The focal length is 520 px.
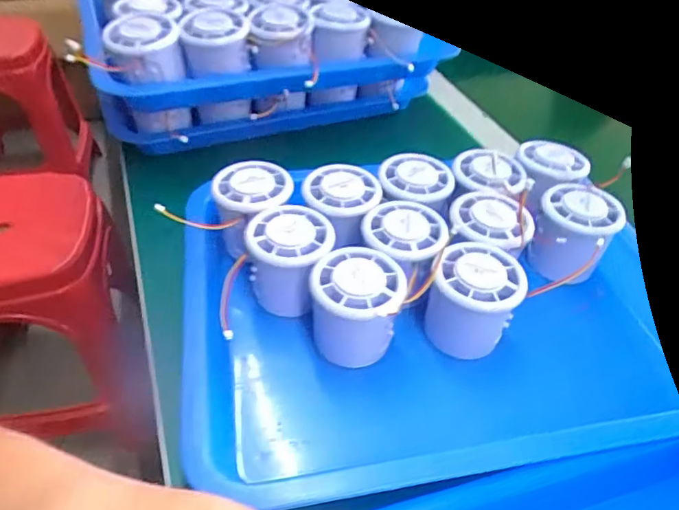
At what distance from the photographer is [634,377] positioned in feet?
1.22

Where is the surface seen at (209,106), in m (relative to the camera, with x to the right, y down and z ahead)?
(-0.108, -0.123, 0.432)

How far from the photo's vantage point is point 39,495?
166 mm

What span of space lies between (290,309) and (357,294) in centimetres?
6.7

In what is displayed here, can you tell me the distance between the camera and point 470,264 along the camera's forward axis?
31.4cm

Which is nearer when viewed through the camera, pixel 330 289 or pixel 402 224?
pixel 330 289

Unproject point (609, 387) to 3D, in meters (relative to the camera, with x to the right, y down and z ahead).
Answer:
(0.190, 0.093, 0.366)

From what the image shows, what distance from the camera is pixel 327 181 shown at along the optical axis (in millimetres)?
369

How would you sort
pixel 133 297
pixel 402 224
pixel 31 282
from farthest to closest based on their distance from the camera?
pixel 133 297, pixel 31 282, pixel 402 224

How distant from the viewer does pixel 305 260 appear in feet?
1.04

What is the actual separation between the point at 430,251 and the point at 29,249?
75.6cm

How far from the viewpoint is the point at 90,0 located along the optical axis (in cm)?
53.8

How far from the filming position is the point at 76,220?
85.9 centimetres

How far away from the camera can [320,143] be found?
1.838 feet

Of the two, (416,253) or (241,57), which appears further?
(241,57)

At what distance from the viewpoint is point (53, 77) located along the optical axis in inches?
69.74

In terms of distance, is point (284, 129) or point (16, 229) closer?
point (284, 129)

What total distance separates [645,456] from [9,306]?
2.696 feet

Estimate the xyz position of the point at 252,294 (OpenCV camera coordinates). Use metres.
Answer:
(-0.061, 0.028, 0.364)

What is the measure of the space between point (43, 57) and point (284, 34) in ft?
5.60

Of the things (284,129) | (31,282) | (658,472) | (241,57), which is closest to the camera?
(658,472)

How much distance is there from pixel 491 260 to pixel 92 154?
197.9cm

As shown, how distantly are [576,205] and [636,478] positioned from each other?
17.7 centimetres
